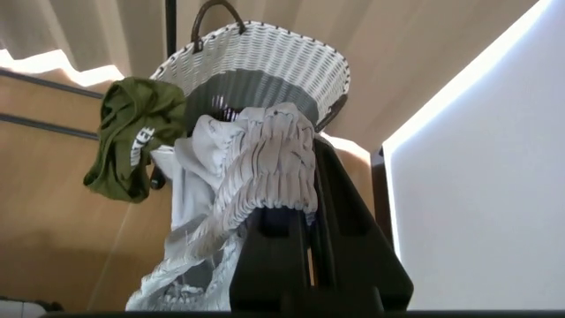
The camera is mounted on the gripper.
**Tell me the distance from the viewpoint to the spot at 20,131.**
~837 millimeters

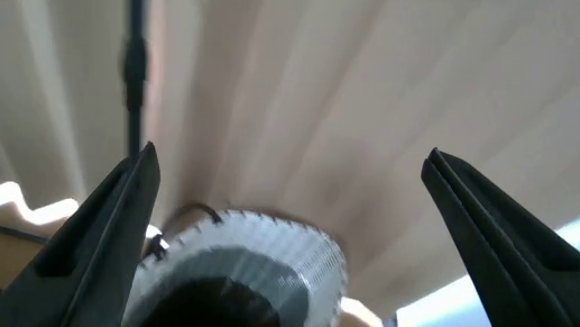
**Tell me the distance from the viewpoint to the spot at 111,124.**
~748 millimeters

